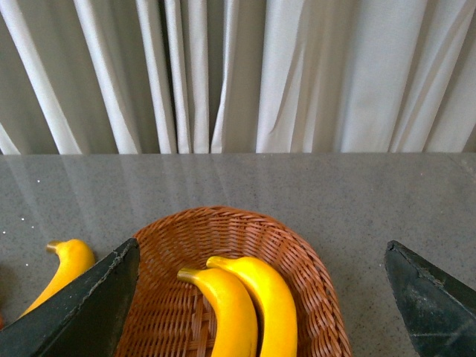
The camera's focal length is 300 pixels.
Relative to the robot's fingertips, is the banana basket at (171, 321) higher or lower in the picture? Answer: lower
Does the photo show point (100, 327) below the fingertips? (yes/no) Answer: yes
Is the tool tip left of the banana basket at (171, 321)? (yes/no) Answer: no
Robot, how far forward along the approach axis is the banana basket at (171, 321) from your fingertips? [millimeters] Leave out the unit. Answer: 123
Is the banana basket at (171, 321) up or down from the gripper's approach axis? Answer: down
